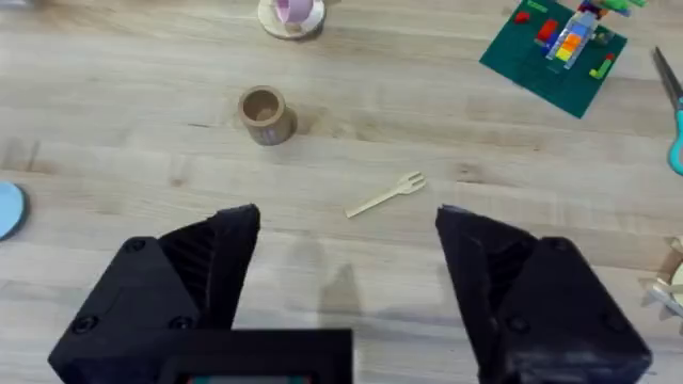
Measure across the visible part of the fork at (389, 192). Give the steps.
Actual span ≈ 11.3 cm
Opposite edges: (345, 215), (424, 176)
Apparent span = √((424 − 345)² + (215 − 176)²) = 88 px
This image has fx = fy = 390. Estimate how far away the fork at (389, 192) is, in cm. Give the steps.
Distance from the camera = focal length × actual span ÷ apparent span = 390 × 11.3 ÷ 88 = 50.1 cm
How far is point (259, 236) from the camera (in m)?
0.485
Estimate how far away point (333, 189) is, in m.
0.504
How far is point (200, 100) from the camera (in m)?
0.546
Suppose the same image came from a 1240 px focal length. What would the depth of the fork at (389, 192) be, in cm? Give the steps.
Distance from the camera = focal length × actual span ÷ apparent span = 1240 × 11.3 ÷ 88 = 159.2 cm
